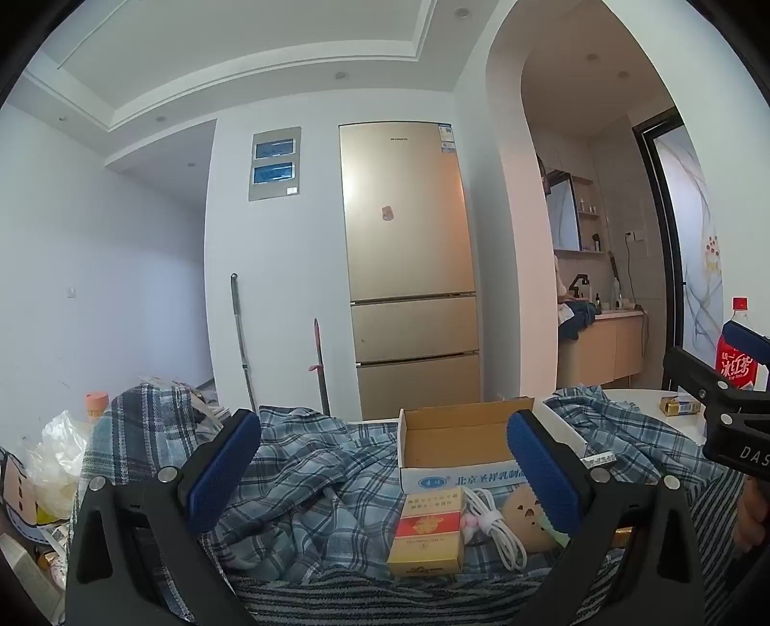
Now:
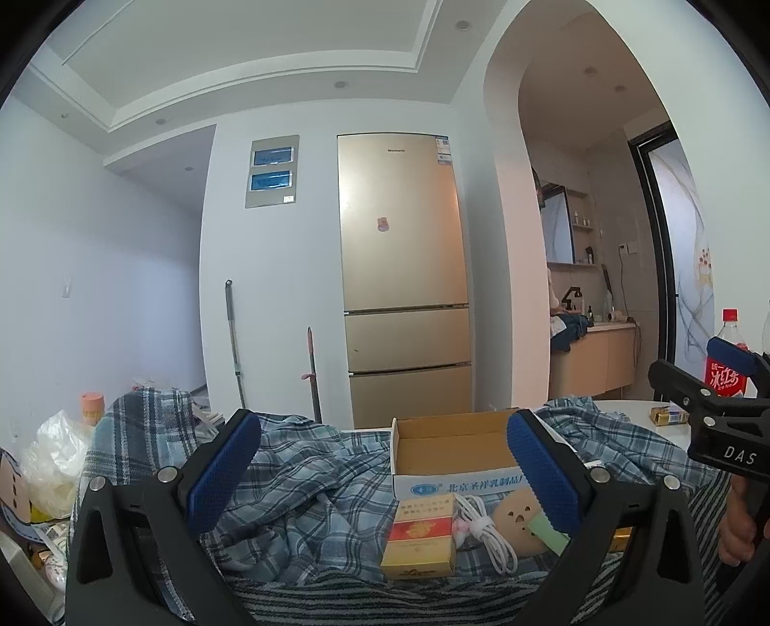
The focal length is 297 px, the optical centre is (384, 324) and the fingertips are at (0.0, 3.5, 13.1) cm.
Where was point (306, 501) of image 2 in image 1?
[312, 496]
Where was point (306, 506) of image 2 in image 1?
[313, 501]
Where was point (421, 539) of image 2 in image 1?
[428, 535]
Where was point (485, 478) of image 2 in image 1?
[494, 470]
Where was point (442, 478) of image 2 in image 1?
[450, 470]
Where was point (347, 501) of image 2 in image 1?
[353, 494]
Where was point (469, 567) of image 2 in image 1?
[478, 563]
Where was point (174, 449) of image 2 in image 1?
[174, 447]
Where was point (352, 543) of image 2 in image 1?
[358, 539]
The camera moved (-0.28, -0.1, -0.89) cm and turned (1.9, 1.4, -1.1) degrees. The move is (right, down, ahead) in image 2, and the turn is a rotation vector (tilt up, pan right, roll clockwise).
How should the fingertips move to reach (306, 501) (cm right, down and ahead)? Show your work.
Same point in image 1: (312, 496)
Lens distortion: too large to triangulate
Depth by eye ≈ 29.2 cm
Right of the camera ≈ -9.1 cm
Down from the camera ≈ 20.5 cm
From the fingertips = (right, down, depth) - fingertips = (-9.1, 20.5, 29.2) - (0.0, 3.5, 13.1) = (-9.1, 17.0, 16.1) cm
Between the fingers? no
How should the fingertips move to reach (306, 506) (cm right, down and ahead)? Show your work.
Same point in image 1: (313, 501)
Lens distortion: too large to triangulate
Depth by eye ≈ 29.1 cm
Right of the camera ≈ -9.1 cm
Down from the camera ≈ 21.2 cm
From the fingertips = (right, down, depth) - fingertips = (-9.1, 21.2, 29.1) - (0.0, 3.5, 13.1) = (-9.1, 17.7, 16.0) cm
Between the fingers? no
